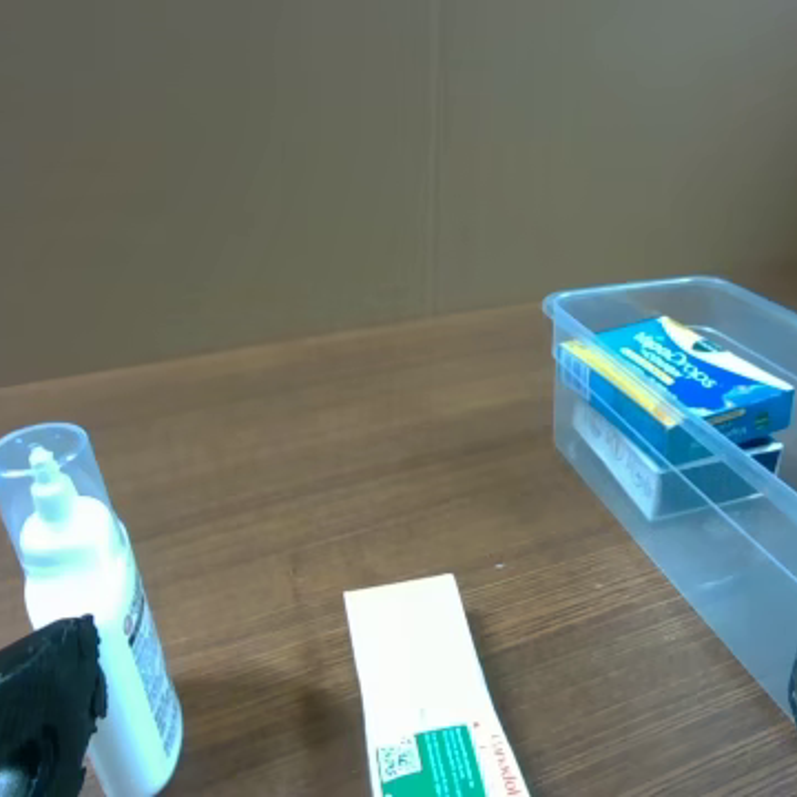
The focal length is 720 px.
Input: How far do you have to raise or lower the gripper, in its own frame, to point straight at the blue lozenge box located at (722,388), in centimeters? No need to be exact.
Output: Down 9 cm.
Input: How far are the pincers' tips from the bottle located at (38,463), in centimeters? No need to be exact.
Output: 17 cm.
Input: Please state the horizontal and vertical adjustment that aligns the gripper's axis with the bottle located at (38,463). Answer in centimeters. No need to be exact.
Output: Left 12 cm and down 4 cm.
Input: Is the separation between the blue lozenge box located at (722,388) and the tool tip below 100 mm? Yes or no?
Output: No.
